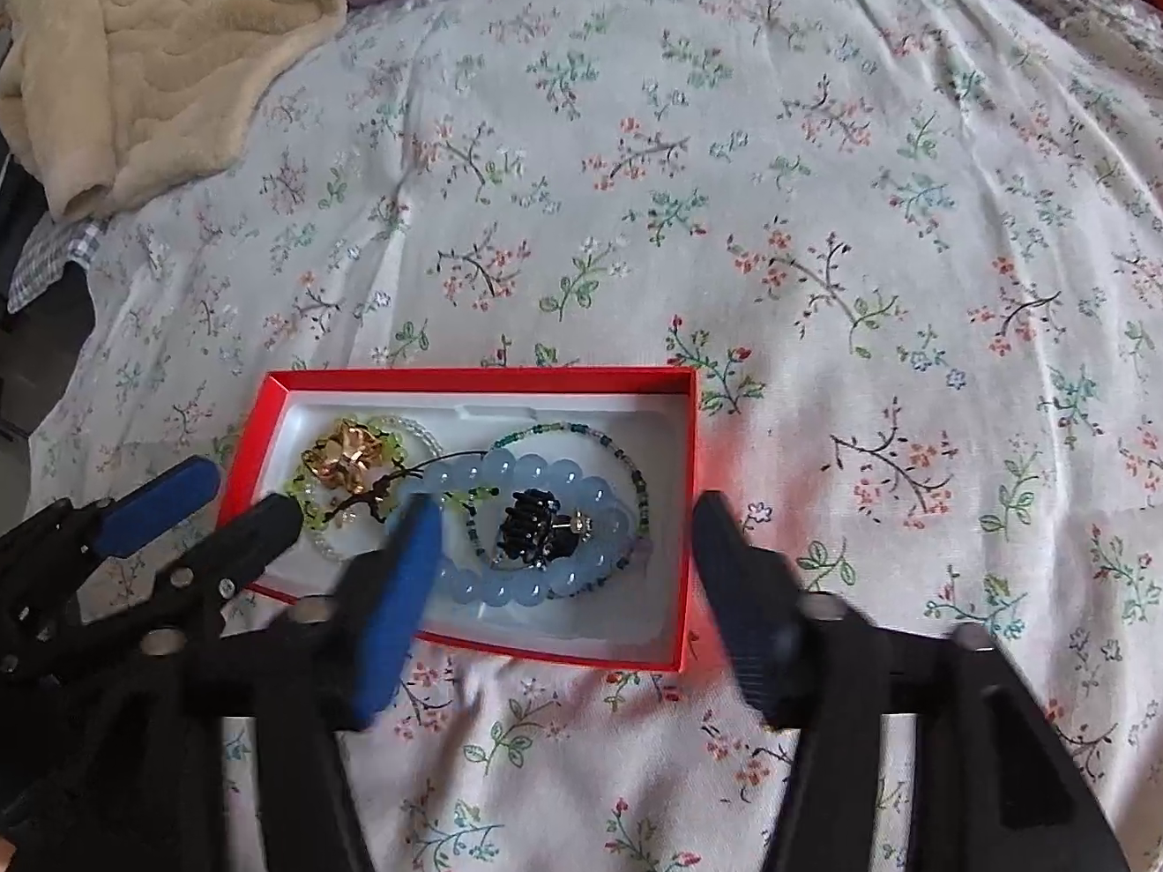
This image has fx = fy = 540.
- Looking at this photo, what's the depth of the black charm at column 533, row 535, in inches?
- Maybe 6.3 inches.
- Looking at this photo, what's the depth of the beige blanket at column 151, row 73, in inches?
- Maybe 17.8 inches.
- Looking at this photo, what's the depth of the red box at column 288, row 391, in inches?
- Maybe 8.7 inches.
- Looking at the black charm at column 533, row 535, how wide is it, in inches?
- About 1.0 inches across.
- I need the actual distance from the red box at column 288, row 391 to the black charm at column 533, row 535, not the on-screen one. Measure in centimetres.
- It's about 13.6 centimetres.
